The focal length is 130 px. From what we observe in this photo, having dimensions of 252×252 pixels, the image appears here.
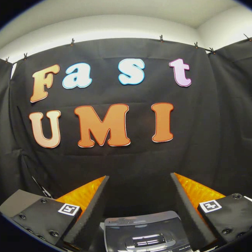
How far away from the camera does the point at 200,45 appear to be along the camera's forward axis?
0.917 meters

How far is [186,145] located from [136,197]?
66.3 centimetres

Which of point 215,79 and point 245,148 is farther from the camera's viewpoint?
point 215,79

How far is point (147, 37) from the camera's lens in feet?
2.911

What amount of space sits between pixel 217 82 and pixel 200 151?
76.0 cm

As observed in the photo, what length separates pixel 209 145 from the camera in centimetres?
89.0

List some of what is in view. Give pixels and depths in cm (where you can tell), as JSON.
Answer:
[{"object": "washing machine", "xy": [146, 235]}, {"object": "black cloth wall", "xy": [235, 136], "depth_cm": 74.2}, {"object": "thin dark cable", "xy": [38, 186]}]

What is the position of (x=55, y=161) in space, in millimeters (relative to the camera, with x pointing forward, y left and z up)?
(896, 596, -335)

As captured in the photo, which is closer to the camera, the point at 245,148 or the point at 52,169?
the point at 245,148

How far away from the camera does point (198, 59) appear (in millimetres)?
900

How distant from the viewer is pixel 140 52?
2.865ft

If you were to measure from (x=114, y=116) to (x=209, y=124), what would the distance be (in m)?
0.781

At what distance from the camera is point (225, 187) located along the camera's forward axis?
2.494ft

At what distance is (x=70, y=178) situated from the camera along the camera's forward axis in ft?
2.997

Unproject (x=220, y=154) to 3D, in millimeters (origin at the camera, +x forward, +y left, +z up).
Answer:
(861, -837, -298)

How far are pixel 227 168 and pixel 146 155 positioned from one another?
0.770m

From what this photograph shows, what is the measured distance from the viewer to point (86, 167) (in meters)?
0.896
